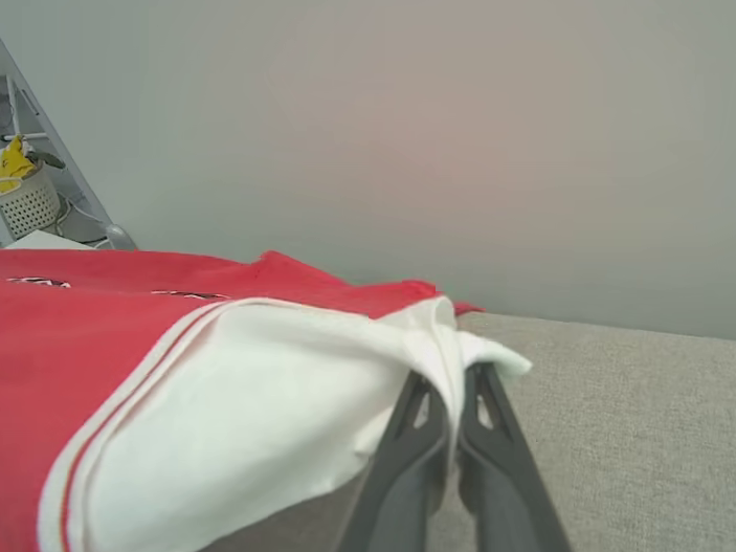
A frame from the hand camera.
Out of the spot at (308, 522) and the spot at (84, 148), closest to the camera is the spot at (308, 522).
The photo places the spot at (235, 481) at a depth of 0.120 m.
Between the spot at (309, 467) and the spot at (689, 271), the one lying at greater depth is the spot at (689, 271).
